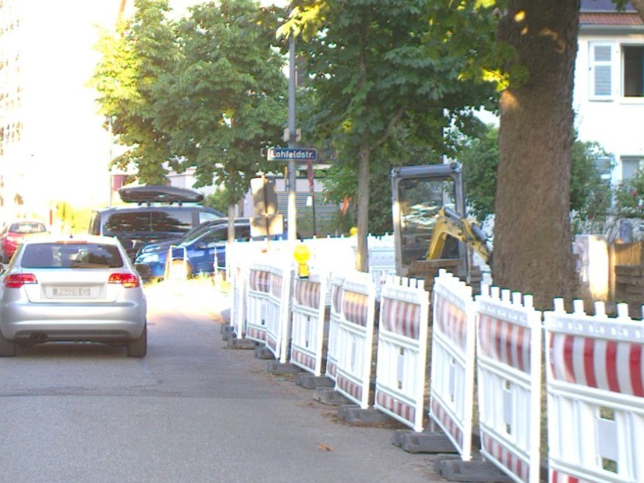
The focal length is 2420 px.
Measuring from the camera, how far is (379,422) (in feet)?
61.5

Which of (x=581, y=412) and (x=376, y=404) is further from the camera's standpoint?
(x=376, y=404)

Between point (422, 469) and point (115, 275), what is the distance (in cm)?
1218

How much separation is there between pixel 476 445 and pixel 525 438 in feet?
5.19

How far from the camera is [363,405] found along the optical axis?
20537 mm

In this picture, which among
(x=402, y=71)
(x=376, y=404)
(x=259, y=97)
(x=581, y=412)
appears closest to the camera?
(x=581, y=412)

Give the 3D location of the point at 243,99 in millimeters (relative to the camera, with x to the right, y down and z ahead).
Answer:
(-1862, -3338, 57354)

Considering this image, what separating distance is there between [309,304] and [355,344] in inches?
93.2

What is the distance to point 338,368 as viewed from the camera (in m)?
23.3

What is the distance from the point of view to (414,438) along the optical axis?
17.3 meters

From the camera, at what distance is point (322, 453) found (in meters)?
16.0

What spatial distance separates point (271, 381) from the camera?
75.7 ft

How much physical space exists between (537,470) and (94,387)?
29.3 feet

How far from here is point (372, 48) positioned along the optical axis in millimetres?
40095

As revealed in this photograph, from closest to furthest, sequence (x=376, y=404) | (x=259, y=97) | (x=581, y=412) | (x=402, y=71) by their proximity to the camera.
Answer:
1. (x=581, y=412)
2. (x=376, y=404)
3. (x=402, y=71)
4. (x=259, y=97)

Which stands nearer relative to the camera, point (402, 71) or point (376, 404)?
point (376, 404)

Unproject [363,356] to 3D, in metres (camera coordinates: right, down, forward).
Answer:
(0.36, 1.00, 21.04)

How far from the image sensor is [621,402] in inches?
474

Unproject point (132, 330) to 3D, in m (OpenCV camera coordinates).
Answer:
(-2.12, 0.99, 26.95)

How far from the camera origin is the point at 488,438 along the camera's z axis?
15040 millimetres

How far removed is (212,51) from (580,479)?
4545 cm

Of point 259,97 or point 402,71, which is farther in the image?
point 259,97

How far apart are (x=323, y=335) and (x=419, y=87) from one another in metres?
15.2
